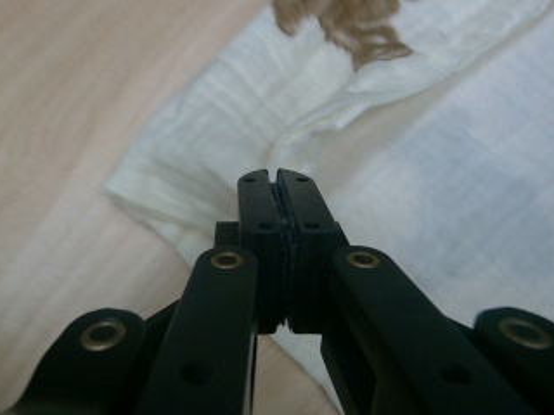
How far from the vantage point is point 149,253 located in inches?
5.87

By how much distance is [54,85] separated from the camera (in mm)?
167

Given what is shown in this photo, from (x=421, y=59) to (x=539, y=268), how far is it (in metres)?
0.100

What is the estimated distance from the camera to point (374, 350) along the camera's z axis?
0.194 ft

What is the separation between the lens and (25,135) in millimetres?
160

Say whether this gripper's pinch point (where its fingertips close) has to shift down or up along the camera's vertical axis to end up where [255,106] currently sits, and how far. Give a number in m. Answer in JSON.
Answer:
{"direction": "up", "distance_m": 0.047}

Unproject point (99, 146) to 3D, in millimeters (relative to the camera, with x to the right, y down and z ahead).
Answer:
(-79, -27, 160)

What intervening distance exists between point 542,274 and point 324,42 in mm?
132

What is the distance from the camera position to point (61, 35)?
0.174m

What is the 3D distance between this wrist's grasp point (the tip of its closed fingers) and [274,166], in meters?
0.051

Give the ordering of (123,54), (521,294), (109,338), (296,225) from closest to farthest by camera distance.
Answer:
(109,338), (296,225), (521,294), (123,54)

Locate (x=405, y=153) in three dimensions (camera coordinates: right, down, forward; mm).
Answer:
(54, -23, 163)

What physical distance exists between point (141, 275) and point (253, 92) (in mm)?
93

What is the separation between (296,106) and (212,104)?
0.038 metres

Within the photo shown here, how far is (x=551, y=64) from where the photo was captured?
176mm

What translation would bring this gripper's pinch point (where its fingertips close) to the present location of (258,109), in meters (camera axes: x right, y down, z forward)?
(-0.009, -0.045, 0.054)

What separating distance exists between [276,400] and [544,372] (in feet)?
0.338

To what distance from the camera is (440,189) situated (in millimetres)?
160

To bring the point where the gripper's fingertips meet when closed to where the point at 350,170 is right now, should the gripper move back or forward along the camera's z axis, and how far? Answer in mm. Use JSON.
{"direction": "forward", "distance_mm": 49}

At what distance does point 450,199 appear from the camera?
0.159 meters

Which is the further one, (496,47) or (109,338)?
(496,47)

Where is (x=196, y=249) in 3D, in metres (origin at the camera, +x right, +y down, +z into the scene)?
(-0.033, 0.017, 0.150)

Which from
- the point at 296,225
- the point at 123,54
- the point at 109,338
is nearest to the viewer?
the point at 109,338

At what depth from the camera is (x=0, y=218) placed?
0.150 metres

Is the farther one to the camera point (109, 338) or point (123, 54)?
point (123, 54)

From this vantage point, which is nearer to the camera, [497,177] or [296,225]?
[296,225]

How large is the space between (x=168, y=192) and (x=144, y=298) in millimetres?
44
